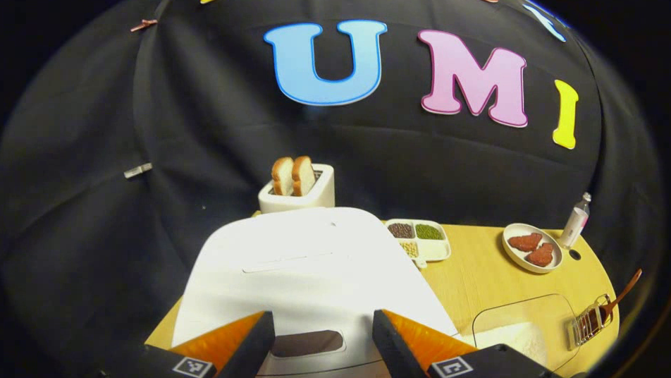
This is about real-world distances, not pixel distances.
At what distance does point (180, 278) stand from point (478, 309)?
3.130ft

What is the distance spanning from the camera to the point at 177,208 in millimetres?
630

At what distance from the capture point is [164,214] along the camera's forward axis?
0.610m

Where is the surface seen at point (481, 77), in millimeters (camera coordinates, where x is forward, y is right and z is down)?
(449, 400, -361)

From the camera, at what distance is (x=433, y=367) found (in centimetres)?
5.9

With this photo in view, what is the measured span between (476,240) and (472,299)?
233 mm

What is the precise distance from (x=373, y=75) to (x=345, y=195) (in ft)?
1.286

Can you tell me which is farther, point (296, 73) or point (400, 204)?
point (400, 204)

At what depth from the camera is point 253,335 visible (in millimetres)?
97

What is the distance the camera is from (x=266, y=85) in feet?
1.785

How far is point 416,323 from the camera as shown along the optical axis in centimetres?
11.3

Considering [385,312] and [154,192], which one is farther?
[154,192]

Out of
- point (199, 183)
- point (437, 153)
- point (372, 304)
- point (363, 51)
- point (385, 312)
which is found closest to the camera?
point (385, 312)

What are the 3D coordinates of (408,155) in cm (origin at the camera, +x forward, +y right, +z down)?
(58.6, 19.8, -10.7)

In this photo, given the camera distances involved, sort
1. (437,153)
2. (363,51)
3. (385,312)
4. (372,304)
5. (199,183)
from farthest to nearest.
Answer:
1. (199,183)
2. (437,153)
3. (363,51)
4. (372,304)
5. (385,312)

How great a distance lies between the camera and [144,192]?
21.56 inches

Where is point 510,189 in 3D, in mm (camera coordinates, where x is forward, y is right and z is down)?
(539, 539, -20)

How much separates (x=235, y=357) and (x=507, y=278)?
566 millimetres

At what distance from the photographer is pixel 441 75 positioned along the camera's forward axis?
474 millimetres

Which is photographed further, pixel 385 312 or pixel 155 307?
pixel 155 307

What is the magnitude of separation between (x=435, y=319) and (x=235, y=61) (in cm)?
75.3

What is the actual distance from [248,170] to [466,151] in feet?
2.069

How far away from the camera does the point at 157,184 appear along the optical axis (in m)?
0.583
